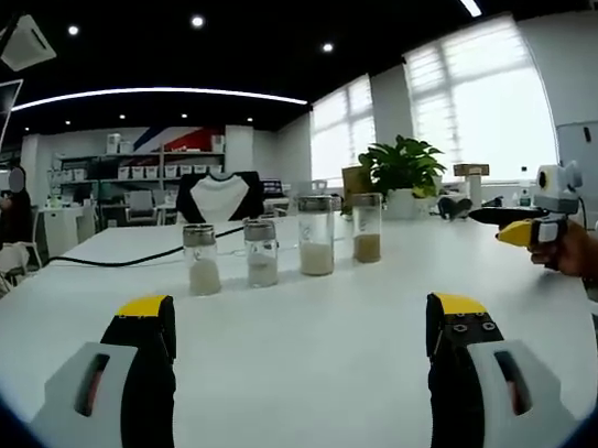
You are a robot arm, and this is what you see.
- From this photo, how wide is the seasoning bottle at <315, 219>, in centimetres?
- 5.0 centimetres.
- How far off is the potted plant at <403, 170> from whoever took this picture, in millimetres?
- 898 millimetres.
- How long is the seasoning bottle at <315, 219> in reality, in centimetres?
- 11.9 centimetres.
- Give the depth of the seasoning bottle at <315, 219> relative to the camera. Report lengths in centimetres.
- 33.8 centimetres.
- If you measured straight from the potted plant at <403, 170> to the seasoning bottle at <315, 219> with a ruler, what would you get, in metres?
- 0.703 metres.
